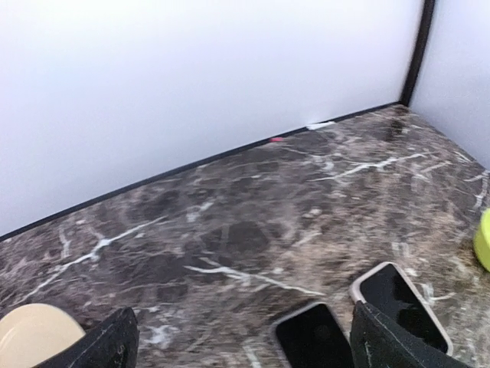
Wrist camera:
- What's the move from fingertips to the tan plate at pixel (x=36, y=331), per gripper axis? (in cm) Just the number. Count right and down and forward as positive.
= [-26.1, 17.6, 6.9]
